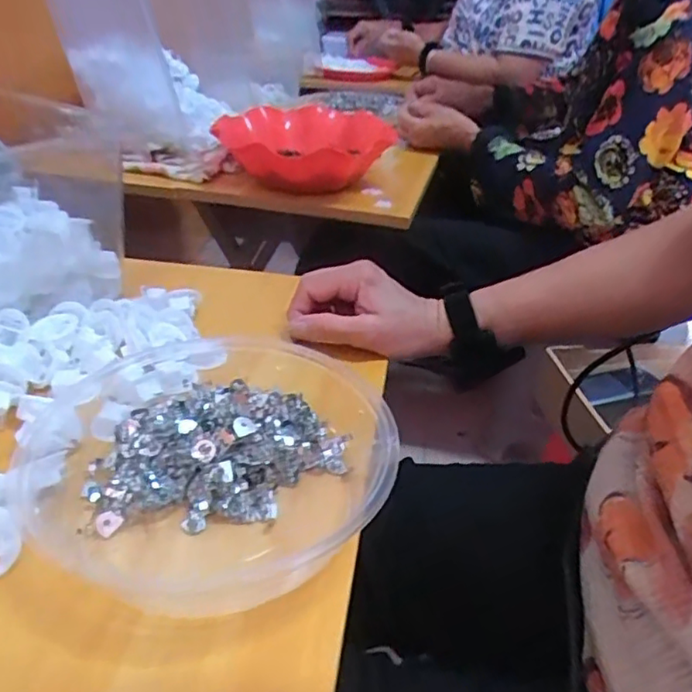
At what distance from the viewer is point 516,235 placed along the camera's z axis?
0.933 meters

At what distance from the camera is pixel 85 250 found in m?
0.482

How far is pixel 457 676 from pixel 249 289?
36.8 centimetres

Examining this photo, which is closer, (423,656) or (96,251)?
(423,656)

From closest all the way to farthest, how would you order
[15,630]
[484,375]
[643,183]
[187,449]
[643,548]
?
[15,630]
[643,548]
[187,449]
[484,375]
[643,183]

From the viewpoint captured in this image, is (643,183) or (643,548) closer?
(643,548)

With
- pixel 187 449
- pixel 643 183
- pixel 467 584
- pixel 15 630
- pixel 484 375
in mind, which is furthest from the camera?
pixel 643 183

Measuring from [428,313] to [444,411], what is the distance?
0.680 m

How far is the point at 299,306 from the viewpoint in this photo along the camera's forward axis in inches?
18.19

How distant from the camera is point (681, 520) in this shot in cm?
28.1

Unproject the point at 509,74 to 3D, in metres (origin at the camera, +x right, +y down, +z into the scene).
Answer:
(0.350, -0.580, 1.276)

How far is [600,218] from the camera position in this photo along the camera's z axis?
75.4cm

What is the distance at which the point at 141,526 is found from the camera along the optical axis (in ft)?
1.031

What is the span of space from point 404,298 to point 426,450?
68.4 centimetres

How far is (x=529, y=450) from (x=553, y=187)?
1.691 feet

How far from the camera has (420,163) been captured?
907mm

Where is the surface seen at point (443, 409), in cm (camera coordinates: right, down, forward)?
(18.4, 11.8, 111.9)

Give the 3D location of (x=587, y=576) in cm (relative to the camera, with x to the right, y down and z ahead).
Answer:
(14.1, 13.5, 34.9)

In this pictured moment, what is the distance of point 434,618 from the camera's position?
381mm

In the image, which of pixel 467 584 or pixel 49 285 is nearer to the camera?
pixel 467 584

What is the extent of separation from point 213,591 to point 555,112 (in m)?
1.041

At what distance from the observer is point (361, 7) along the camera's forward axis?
2.414m

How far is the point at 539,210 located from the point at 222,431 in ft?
2.050
